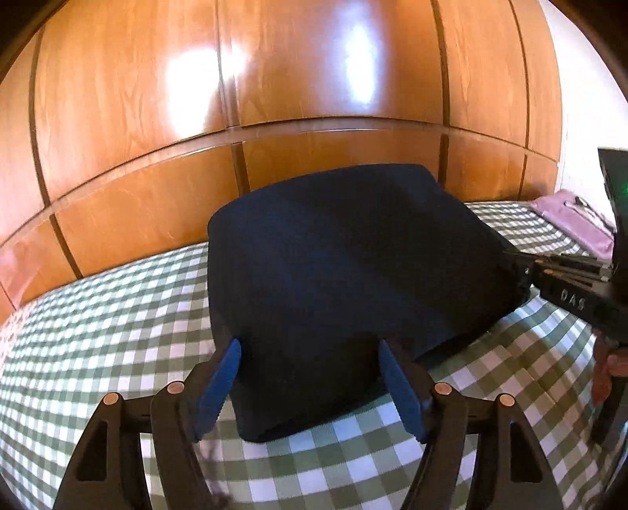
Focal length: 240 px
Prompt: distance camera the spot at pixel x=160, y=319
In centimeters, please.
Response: about 22 cm

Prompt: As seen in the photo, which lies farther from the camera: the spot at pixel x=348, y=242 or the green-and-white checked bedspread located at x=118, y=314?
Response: the green-and-white checked bedspread located at x=118, y=314

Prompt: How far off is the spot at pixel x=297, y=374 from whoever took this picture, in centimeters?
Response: about 12 cm

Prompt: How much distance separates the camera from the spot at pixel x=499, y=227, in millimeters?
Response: about 341 mm

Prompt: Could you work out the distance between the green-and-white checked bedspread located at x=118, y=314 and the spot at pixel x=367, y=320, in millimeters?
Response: about 290 mm

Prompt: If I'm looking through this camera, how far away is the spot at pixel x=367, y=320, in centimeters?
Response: about 14 cm

